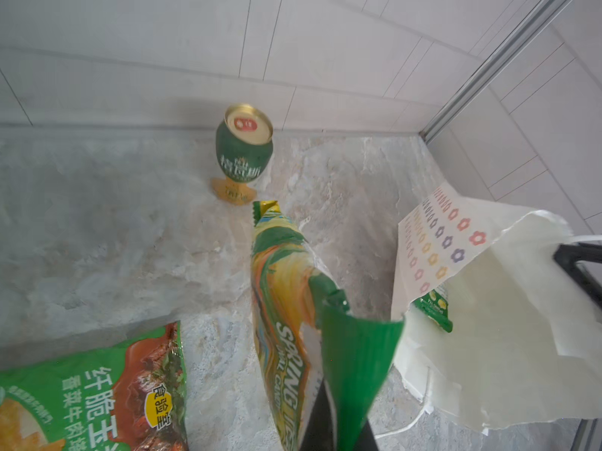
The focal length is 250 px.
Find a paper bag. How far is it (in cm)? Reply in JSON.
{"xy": [527, 362], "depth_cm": 29.1}
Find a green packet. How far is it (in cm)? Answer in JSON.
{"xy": [101, 400], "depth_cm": 20.0}
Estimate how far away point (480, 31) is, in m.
0.515
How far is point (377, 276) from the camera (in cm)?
42.9
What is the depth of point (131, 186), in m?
0.310
